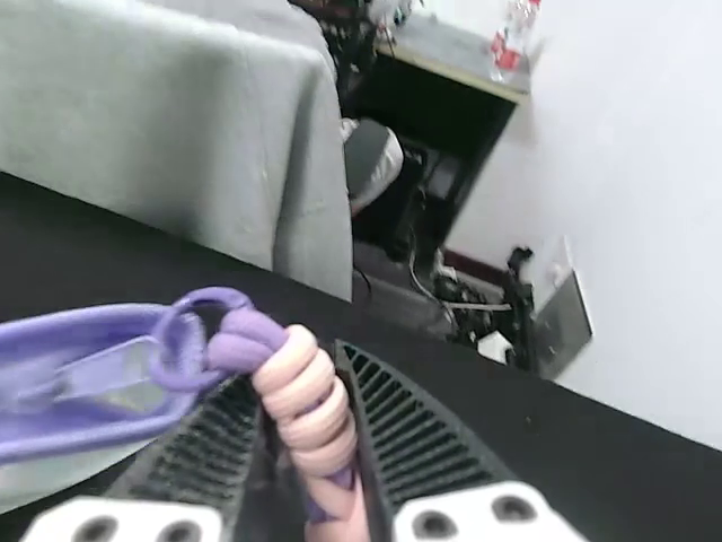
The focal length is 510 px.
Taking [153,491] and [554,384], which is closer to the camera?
[153,491]

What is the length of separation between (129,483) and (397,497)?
0.145ft

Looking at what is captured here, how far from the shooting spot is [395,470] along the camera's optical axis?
92 mm

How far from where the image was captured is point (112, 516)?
7.5 cm

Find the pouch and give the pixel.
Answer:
[80, 378]

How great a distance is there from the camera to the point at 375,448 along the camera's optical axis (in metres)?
0.097

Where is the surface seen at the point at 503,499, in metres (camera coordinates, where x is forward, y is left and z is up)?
(0.081, -0.024, -0.037)

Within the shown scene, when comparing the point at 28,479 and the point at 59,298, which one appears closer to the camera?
the point at 28,479

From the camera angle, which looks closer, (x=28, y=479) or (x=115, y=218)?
(x=28, y=479)

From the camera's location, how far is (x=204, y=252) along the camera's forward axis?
0.452 metres

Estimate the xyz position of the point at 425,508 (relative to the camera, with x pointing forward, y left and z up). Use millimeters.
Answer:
(80, -11, -38)

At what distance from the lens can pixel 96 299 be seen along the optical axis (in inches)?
15.11

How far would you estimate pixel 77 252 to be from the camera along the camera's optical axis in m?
0.416

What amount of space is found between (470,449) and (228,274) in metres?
0.369

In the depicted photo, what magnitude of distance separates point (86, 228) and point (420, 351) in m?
0.302

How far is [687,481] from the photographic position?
1.272ft

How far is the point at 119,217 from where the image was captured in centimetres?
46.0
